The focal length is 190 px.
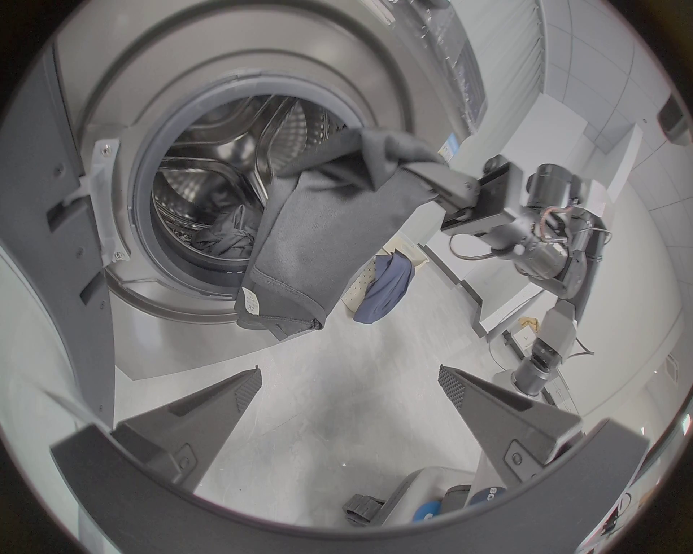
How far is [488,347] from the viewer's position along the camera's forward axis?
1.55 meters

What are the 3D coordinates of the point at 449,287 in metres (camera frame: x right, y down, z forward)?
(1.223, 0.128, 2.054)

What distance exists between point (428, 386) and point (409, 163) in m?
0.97

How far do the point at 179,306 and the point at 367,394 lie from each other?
63.5cm

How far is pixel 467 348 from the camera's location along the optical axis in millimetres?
1279

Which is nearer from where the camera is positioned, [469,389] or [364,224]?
[469,389]

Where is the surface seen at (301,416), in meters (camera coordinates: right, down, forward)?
(-0.129, 0.402, 0.454)

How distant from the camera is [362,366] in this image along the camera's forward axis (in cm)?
68.7

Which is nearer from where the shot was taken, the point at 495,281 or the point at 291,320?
the point at 291,320

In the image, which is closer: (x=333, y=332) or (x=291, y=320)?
(x=291, y=320)

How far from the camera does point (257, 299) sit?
0.19m

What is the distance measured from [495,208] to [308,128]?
471 millimetres

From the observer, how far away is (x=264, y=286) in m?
0.17

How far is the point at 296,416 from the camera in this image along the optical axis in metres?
0.45

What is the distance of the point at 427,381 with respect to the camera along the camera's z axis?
2.650 feet

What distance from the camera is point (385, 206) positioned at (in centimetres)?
14.3

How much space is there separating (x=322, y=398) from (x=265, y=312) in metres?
0.47
